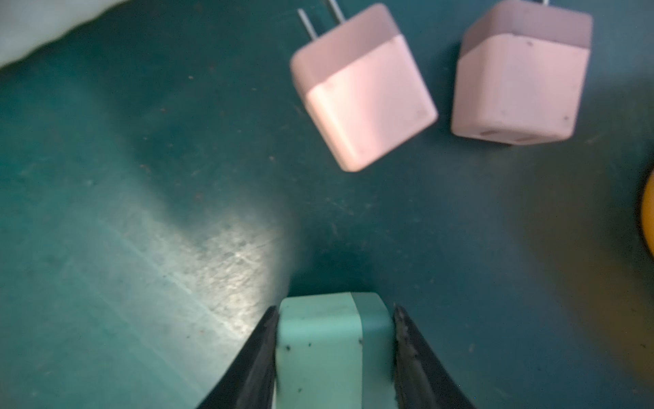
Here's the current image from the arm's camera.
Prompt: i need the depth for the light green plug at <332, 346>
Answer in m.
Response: 0.077 m.

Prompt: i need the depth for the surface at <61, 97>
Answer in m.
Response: 0.096 m.

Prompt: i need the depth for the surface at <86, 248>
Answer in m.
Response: 0.100 m.

